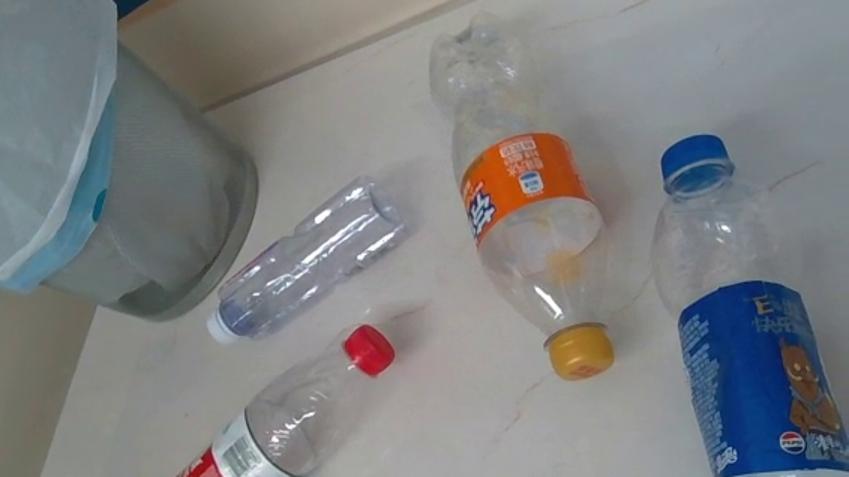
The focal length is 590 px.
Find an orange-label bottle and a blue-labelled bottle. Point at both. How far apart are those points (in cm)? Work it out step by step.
Orange-label bottle: pixel (524, 170), depth: about 31.8 cm
Blue-labelled bottle: pixel (767, 413), depth: about 21.7 cm
Gap in the image plane: about 13.3 cm
Depth gap = 31.8 - 21.7 = 10.1 cm
Total distance = sqrt(gap in the image plane^2 + depth gap^2) = sqrt(13.3^2 + 10.1^2) = 16.7 cm
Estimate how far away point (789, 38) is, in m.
0.33
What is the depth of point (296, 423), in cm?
38.3
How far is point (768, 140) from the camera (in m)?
0.31
